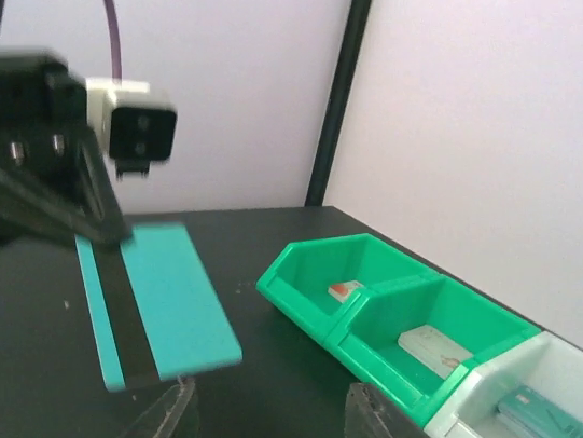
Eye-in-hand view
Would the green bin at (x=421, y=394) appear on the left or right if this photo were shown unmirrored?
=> right
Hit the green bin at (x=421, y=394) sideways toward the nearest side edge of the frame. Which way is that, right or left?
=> right
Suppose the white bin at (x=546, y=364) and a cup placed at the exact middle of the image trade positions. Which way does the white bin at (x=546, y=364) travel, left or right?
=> left
